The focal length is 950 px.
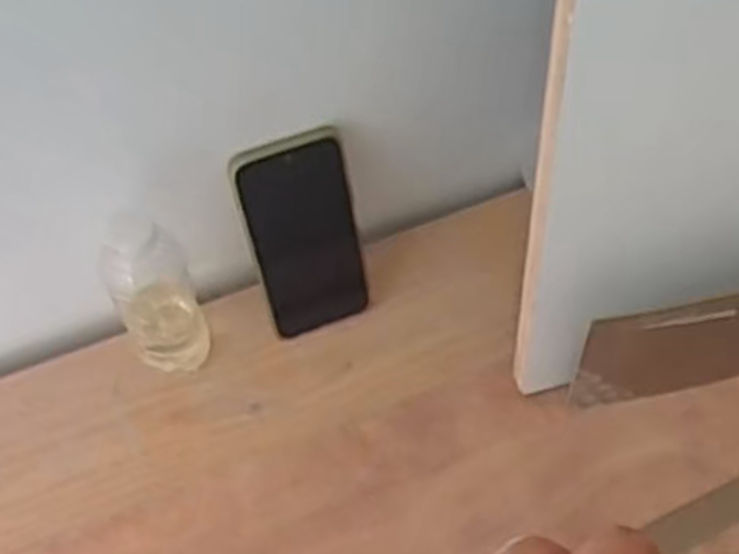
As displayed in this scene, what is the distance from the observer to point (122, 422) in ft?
2.315

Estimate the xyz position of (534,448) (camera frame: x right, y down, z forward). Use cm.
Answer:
(12.0, 12.4, 68.8)

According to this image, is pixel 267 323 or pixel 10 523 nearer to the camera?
pixel 10 523

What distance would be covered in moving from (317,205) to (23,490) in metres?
0.295

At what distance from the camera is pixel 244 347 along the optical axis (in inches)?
28.87

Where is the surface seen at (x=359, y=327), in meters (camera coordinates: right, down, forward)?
(-0.008, 0.039, 0.739)

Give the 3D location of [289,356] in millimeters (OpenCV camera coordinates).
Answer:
(-61, 61, 727)

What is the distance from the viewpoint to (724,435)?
69.3cm

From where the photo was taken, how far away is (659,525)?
66.9 cm

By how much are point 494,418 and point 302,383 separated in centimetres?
14.7

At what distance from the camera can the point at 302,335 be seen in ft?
2.405

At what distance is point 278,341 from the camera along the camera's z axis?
2.402 feet

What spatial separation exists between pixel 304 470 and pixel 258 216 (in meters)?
0.187

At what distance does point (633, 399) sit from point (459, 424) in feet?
0.427

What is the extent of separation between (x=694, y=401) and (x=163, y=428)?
39.5 centimetres

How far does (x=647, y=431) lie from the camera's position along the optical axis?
69.2cm

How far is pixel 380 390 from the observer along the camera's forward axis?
0.719 m

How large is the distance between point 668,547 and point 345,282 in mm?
299

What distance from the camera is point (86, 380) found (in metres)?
0.719
